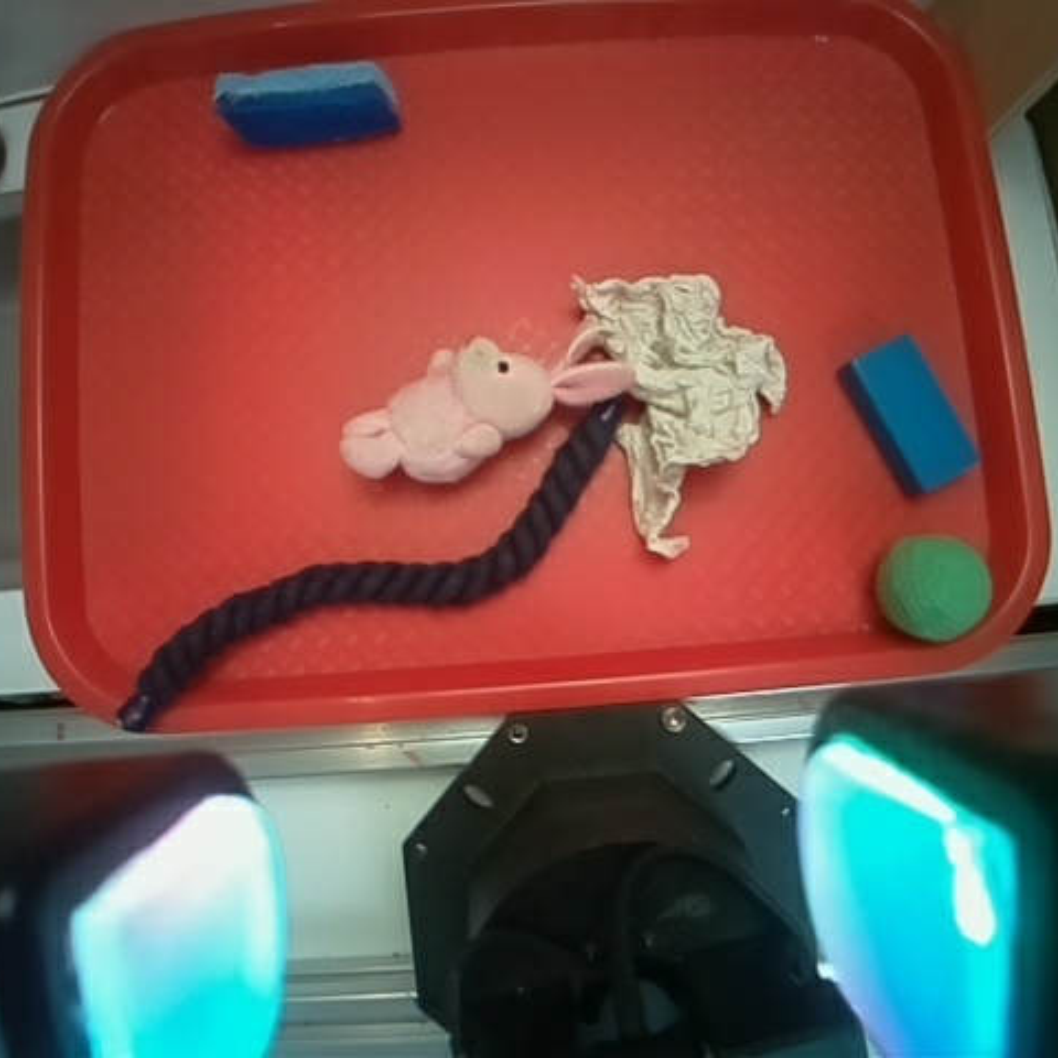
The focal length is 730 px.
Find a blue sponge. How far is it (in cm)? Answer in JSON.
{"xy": [309, 104], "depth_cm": 28.2}
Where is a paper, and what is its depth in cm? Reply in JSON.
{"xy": [706, 369], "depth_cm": 27.5}
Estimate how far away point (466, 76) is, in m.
0.309
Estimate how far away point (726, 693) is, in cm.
28.4
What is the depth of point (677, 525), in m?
0.296
